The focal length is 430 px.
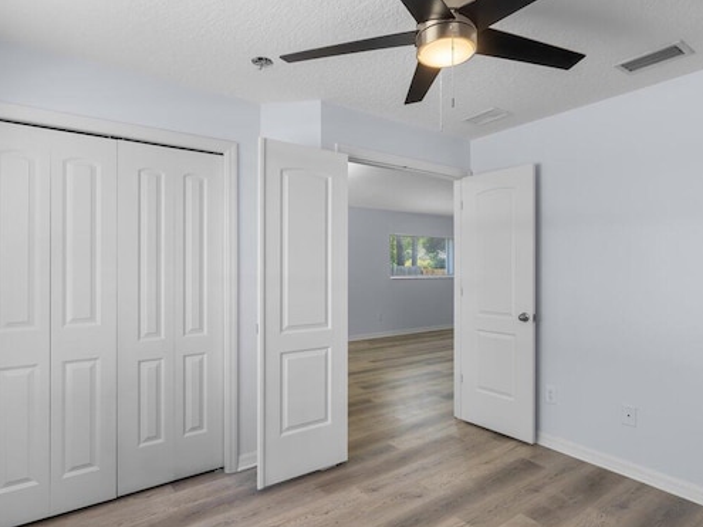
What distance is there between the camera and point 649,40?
2.16 m

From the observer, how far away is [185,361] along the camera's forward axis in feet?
8.92

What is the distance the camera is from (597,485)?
267cm

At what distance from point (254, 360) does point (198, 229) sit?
967 mm

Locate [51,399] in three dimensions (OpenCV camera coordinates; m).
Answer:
(-1.61, 0.73, 2.29)

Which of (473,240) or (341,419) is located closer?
(341,419)

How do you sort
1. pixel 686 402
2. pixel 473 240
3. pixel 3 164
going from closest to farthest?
pixel 3 164 < pixel 686 402 < pixel 473 240

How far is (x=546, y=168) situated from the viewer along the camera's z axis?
3304 mm

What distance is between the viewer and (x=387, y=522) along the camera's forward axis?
2274mm

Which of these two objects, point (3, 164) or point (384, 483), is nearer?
point (3, 164)

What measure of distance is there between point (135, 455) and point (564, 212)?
331 centimetres

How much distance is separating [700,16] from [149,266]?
10.2 ft

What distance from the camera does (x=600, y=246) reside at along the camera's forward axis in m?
2.98

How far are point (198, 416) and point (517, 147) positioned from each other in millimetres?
3135

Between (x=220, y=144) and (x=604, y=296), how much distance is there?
279 cm

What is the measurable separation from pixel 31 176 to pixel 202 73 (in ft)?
3.54

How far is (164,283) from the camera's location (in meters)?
2.64

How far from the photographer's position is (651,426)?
107 inches

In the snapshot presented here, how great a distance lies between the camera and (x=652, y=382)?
2706 mm

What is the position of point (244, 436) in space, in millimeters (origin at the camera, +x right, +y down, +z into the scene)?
(-732, 1186, 2922)

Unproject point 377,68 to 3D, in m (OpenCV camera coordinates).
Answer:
(0.15, -1.12, 2.48)

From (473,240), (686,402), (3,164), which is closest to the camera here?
(3,164)
